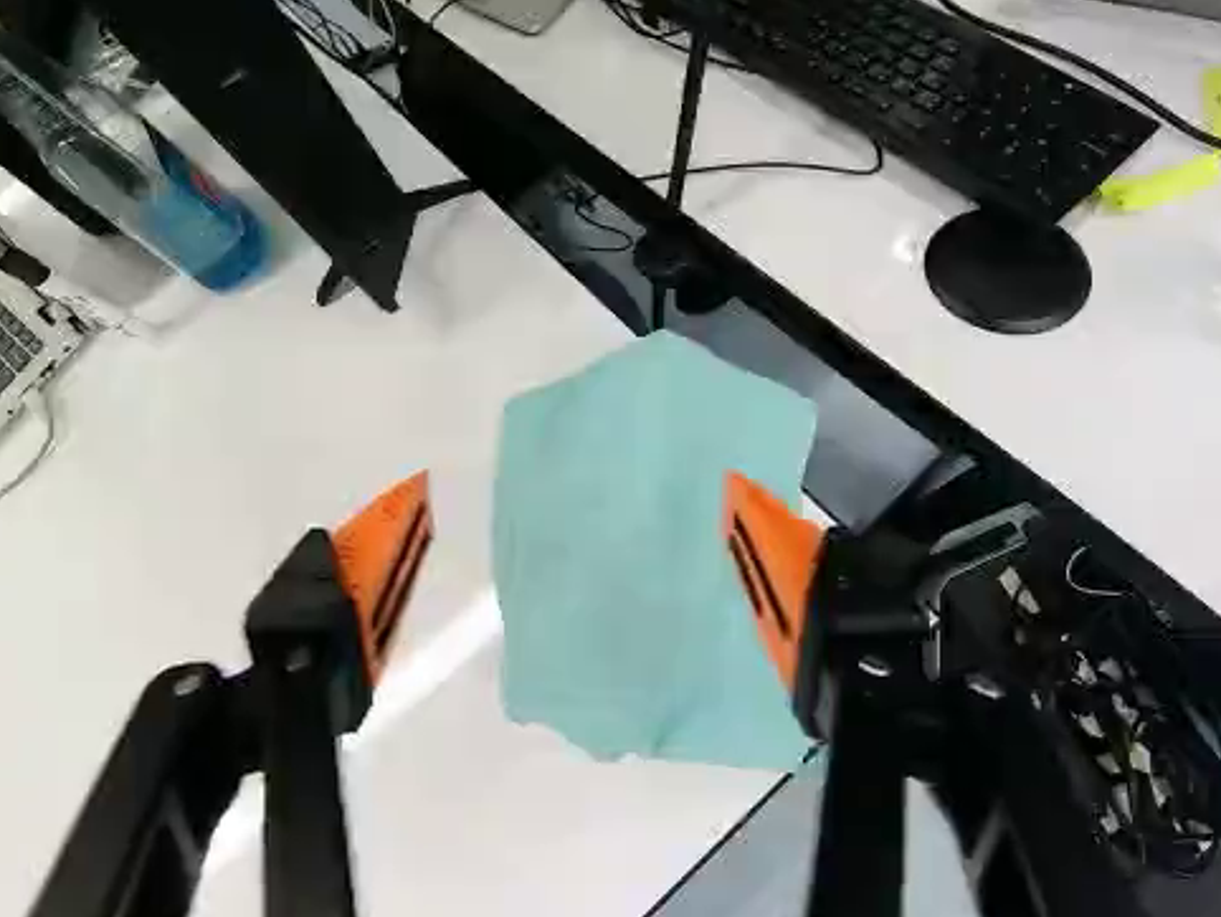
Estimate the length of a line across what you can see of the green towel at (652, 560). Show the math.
True size ~ 23.3 cm
Opposite edges: (647, 755), (658, 335)
Apparent size = sqrt((658 - 647)**2 + (755 - 335)**2) = 420 px
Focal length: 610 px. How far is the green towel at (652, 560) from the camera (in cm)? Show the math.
Depth = focal length * true size / apparent size = 610 * 23.3 / 420 = 33.8 cm
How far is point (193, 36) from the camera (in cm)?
24.2
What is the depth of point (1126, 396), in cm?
33.5
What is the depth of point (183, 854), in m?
0.100
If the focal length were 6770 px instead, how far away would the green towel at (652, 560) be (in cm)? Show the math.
Depth = focal length * true size / apparent size = 6770 * 23.3 / 420 = 375.6 cm
